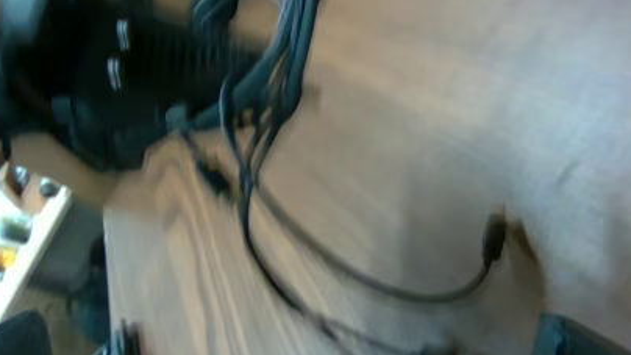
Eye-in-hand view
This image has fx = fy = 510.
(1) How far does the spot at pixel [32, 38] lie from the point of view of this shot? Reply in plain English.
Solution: 0.200 m from the camera.
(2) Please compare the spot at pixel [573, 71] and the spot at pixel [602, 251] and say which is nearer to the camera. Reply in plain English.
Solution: The spot at pixel [602, 251] is the nearer one.
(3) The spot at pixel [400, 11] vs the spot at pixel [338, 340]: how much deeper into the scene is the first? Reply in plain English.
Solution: The gap is 0.088 m.
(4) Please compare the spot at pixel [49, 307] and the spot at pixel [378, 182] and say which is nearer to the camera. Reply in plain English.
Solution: The spot at pixel [378, 182] is the nearer one.
